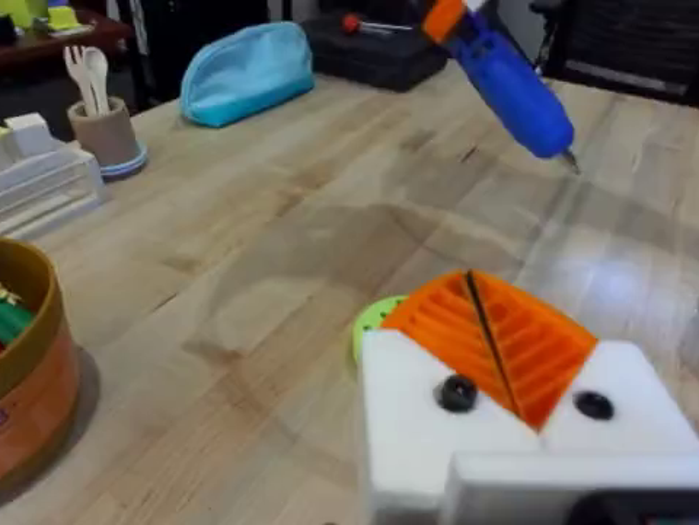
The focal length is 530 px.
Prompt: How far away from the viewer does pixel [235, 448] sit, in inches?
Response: 12.6 inches.

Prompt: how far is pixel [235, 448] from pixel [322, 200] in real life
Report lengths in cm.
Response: 29.7 centimetres.

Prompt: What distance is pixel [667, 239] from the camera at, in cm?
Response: 51.9 centimetres.

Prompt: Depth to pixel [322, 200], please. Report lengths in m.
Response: 0.555 metres.

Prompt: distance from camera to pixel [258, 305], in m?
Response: 0.422 metres.

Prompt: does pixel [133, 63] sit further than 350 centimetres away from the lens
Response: No.

